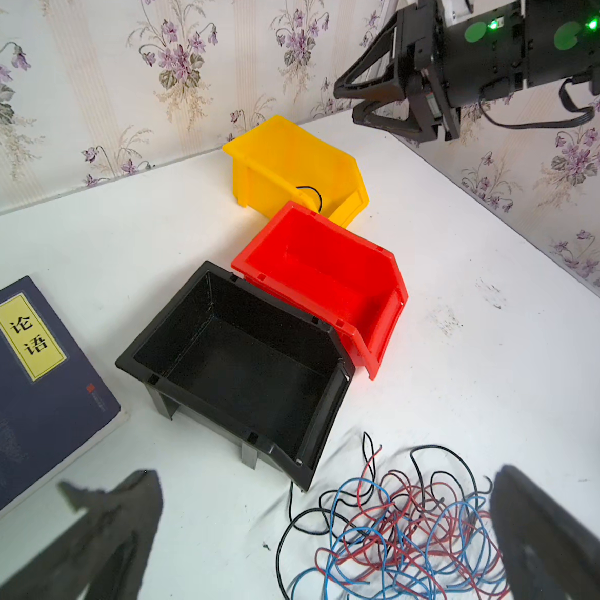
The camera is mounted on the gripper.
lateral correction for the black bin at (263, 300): Left
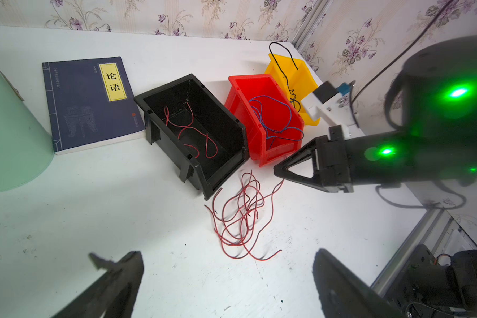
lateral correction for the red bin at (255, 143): Right
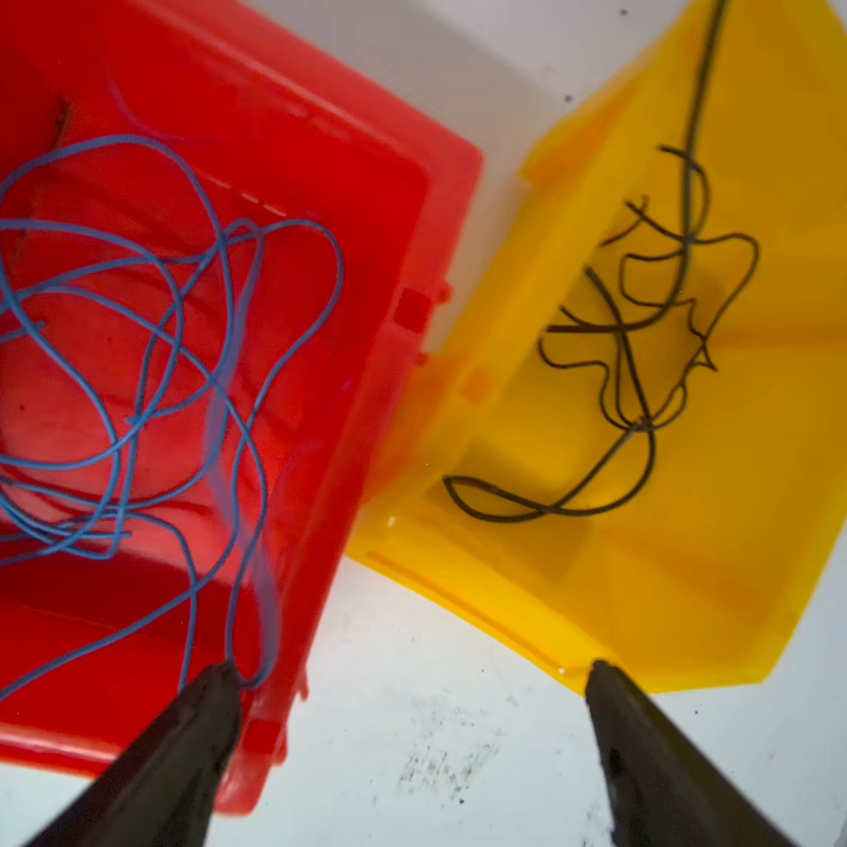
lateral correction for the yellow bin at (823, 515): Right
